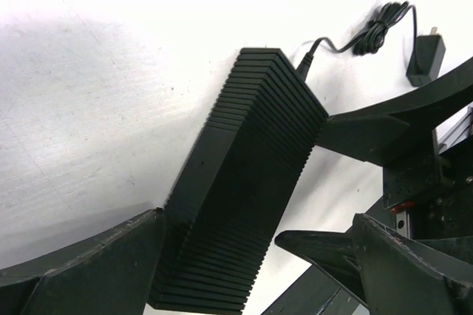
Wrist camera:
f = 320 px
(1) quick check: the small black wall adapter at (x=423, y=70) or the ribbed black box at (x=242, y=169) closer to cam?
Solution: ribbed black box
